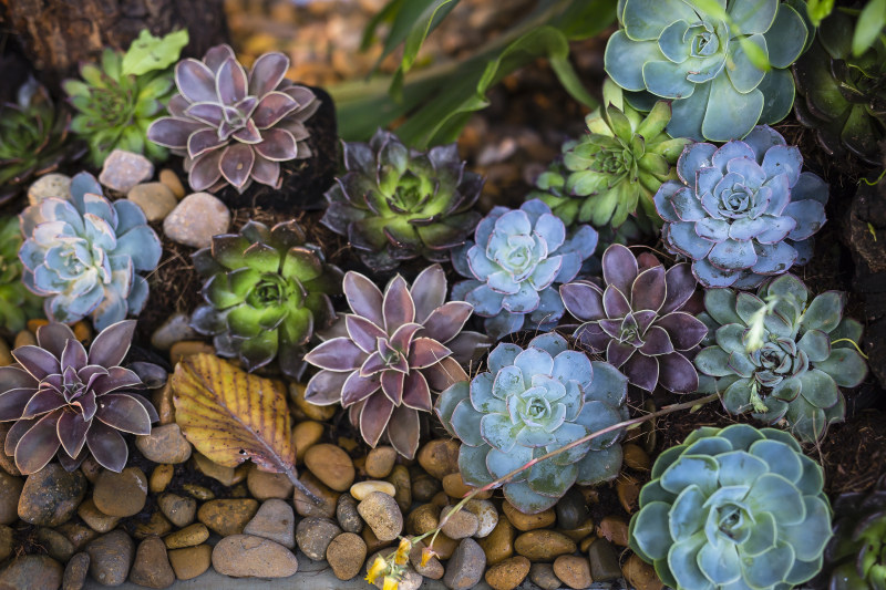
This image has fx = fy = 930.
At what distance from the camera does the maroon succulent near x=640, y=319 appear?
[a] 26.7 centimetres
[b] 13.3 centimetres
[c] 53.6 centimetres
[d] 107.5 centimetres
[c] 53.6 centimetres
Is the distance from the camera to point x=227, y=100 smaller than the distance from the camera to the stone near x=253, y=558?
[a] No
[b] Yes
[a] No
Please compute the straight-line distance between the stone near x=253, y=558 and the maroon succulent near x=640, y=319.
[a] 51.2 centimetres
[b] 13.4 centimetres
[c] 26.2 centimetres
[c] 26.2 centimetres
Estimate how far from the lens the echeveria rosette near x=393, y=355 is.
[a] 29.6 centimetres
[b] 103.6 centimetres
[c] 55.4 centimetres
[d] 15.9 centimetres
[c] 55.4 centimetres
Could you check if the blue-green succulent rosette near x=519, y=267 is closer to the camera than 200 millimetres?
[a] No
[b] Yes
[a] No
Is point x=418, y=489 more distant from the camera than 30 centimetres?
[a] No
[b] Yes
[b] Yes
